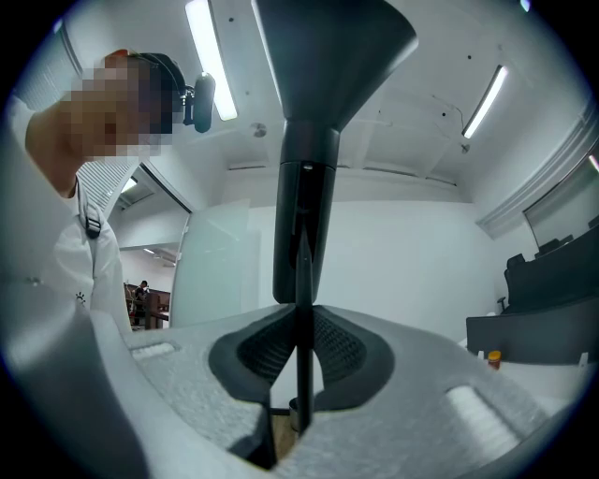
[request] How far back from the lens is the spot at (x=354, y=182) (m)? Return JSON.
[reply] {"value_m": 2.32}
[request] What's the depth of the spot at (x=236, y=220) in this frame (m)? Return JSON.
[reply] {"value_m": 1.34}
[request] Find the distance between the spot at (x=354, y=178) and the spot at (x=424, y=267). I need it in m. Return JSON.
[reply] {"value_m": 1.81}
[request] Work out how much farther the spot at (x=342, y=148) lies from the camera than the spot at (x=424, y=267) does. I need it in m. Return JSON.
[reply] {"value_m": 0.77}
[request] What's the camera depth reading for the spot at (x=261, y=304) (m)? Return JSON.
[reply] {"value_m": 1.36}
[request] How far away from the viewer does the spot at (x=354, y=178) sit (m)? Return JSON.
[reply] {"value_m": 2.36}
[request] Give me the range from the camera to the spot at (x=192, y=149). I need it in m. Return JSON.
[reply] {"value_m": 1.54}
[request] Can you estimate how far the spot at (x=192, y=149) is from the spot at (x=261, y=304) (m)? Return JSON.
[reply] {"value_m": 2.28}
